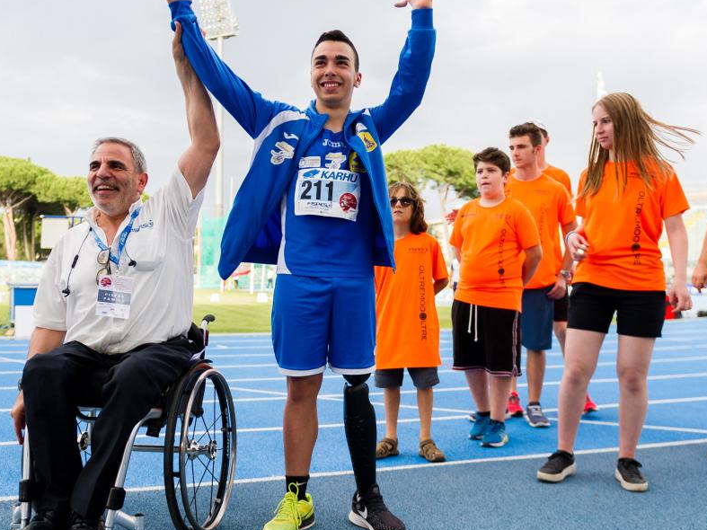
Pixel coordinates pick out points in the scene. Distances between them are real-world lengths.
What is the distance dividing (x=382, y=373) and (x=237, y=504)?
1153mm

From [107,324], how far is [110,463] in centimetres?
55

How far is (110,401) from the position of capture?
6.91ft

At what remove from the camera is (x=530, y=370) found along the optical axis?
4700 mm

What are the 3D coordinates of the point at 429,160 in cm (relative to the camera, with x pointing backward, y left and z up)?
(-4962, -545, 747)

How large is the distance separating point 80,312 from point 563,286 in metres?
3.07

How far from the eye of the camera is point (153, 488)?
3119 millimetres

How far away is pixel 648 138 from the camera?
10.4 feet

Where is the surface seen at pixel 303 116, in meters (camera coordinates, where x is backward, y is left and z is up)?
(-2.56, 0.18, 0.55)

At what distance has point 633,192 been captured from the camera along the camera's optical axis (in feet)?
10.4

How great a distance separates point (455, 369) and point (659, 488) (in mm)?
1231

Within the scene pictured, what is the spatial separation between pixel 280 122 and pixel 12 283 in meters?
10.5

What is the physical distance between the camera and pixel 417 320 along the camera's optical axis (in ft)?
12.4

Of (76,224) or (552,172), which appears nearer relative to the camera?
(76,224)

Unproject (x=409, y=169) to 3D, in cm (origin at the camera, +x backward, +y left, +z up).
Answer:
(-4929, -395, 678)

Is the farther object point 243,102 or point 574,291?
point 574,291

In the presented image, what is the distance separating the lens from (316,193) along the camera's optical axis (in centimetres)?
251

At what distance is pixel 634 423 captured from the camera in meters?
3.16

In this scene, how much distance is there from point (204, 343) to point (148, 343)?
24cm

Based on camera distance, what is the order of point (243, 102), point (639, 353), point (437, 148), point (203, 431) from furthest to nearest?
point (437, 148) > point (203, 431) > point (639, 353) > point (243, 102)

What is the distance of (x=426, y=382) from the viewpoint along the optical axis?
147 inches

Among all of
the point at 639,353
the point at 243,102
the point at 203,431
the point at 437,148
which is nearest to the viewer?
the point at 243,102

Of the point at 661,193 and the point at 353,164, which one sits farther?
the point at 661,193
